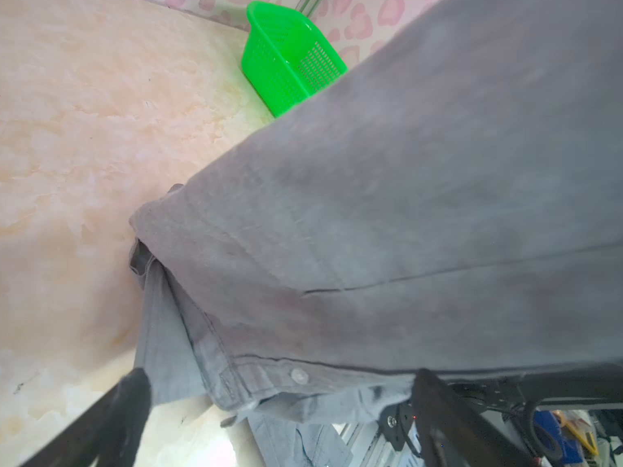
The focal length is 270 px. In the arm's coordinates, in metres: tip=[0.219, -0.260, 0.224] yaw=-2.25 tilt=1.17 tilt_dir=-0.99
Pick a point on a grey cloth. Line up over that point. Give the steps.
Grey cloth: pixel (300, 448)
Where the gripper would land: (129, 413)
Offset right in the image ~ 0.189 m
Offset up in the image ~ -0.029 m
Image right, in the arm's axes = (cos(yaw), sin(yaw)) = (cos(-2.25), sin(-2.25)) = (-0.628, -0.778)
Image up, in the arm's axes = (-sin(yaw), cos(yaw)) = (0.778, -0.628)
Move = offset right * image right + offset up * image up = 0.189 * (-0.628, -0.778) + (-0.029) * (0.778, -0.628) = (-0.141, -0.129) m
Target = tip + move = (0.219, -0.260) + (-0.141, -0.129) = (0.078, -0.389) m
Length of the move = sqrt((-0.141)**2 + (-0.129)**2) = 0.191 m
Lined up before the move (within 0.02 m)? 0.191 >= 0.02, so no
